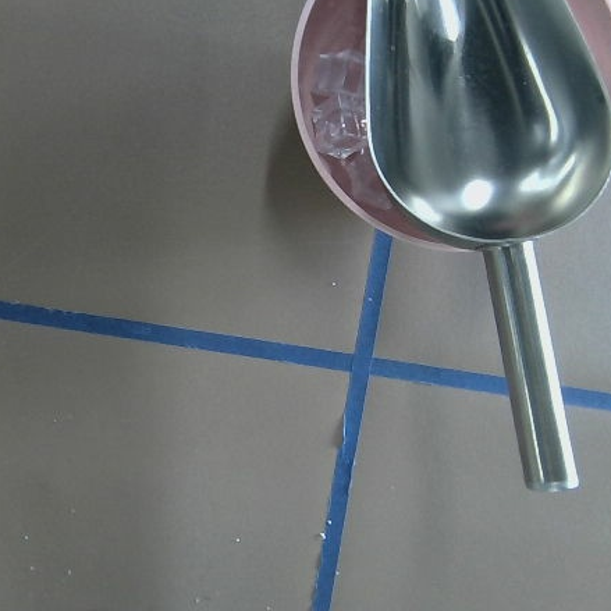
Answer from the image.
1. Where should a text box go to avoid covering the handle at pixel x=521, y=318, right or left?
Left
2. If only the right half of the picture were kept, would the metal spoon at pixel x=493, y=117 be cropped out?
No
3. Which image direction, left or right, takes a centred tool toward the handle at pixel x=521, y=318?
Right
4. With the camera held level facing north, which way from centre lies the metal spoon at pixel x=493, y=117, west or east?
East
